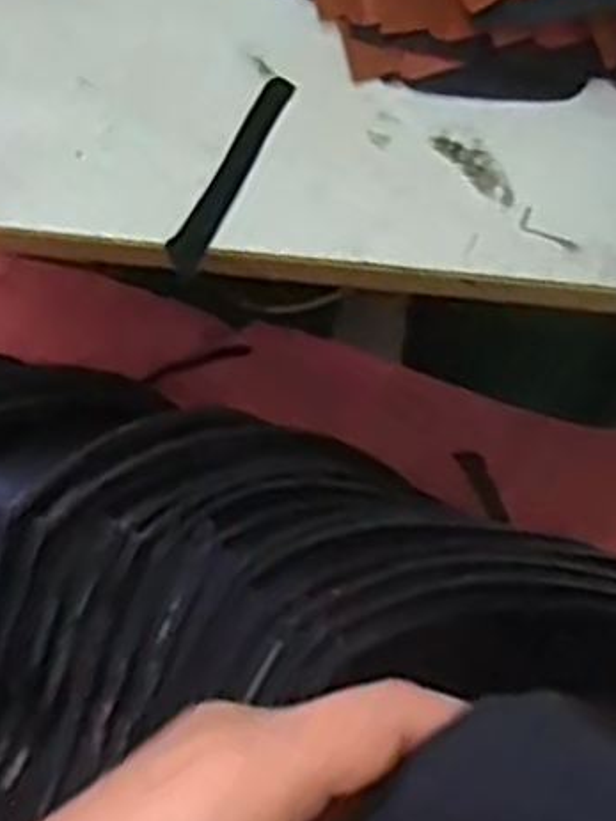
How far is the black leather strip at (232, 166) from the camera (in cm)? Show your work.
Edge pixels: (280, 77), (174, 272)
Actual size ≈ 6.5 cm
Size in pixels = sqrt((280 - 174)^2 + (272 - 77)^2) = 222 px
Focal length ≈ 1220 px
Depth = focal length * actual size / size in pixels = 1220 * 6.5 / 222 = 35.7 cm
